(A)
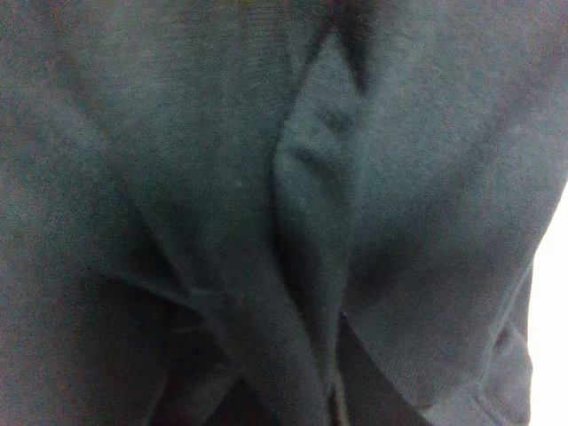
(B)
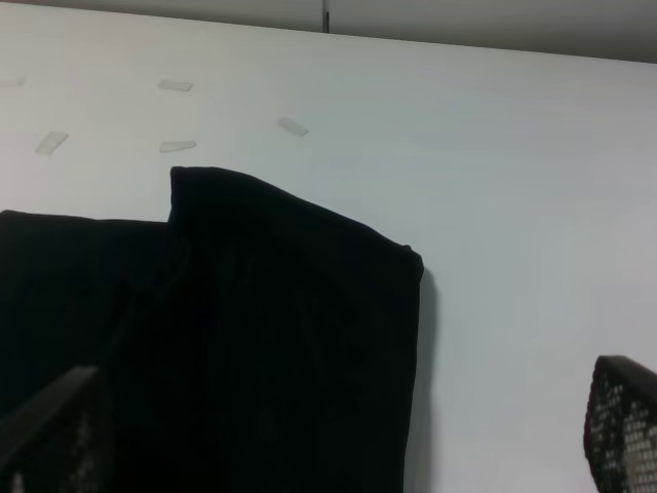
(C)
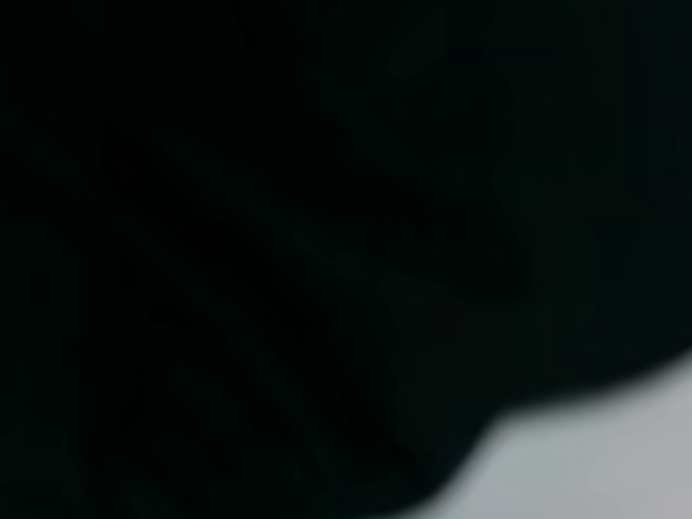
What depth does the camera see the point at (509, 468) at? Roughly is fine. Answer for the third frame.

23 cm.

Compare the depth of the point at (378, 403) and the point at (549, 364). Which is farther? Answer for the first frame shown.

The point at (549, 364).

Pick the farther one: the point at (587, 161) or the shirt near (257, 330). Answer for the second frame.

The point at (587, 161).

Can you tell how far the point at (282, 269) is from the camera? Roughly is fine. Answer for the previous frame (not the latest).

42 cm.

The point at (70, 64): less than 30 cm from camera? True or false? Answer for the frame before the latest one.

False.

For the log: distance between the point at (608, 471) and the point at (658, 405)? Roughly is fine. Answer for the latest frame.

2 cm.

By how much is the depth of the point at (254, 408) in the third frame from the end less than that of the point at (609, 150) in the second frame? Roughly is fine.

49 cm.

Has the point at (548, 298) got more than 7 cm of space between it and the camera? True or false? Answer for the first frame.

True.

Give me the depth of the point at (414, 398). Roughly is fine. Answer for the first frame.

15 cm.

